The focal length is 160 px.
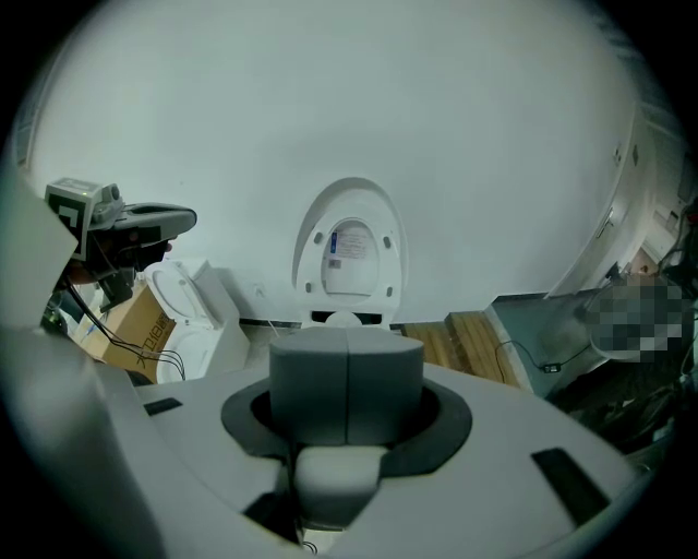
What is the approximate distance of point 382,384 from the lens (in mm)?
63

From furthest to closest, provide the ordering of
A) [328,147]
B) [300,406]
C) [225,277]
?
[225,277]
[328,147]
[300,406]

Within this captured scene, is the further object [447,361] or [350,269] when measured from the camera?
[447,361]

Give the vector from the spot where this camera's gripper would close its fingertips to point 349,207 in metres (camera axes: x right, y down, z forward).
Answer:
(0.008, -0.274, 0.401)

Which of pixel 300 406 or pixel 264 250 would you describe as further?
pixel 264 250

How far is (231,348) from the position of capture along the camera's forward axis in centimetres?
79.9

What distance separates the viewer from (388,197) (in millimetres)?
479

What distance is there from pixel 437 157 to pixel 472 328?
1.14 m

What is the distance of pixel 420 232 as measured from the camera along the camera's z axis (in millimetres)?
666

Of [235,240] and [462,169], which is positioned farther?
[235,240]

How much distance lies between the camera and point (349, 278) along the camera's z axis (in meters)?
0.67

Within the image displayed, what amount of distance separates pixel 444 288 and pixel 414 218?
0.53 m

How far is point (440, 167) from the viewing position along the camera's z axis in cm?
48.1

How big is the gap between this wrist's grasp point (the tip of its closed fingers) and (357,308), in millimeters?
536

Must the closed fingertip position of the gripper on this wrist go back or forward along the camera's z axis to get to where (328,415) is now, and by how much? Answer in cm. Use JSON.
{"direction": "back", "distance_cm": 4.7}

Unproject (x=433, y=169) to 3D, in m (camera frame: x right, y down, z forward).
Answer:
(0.299, -0.379, 0.488)

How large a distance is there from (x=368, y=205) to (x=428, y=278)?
569 millimetres

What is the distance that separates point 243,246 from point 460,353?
1.44 meters

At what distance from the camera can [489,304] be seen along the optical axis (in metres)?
1.07

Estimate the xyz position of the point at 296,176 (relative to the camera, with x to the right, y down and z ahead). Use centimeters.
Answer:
(-18.4, -34.8, 50.8)

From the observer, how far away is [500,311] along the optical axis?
1012 millimetres

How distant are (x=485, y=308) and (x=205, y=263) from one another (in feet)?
6.07

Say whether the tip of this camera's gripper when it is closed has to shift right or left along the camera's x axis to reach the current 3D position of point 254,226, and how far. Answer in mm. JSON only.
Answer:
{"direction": "left", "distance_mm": 395}

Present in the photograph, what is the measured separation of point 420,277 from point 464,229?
1.082ft

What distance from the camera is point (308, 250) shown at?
54.7cm

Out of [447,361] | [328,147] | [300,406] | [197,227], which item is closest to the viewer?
[300,406]

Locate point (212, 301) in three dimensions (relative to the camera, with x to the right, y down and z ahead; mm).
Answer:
(-655, 120, 653)
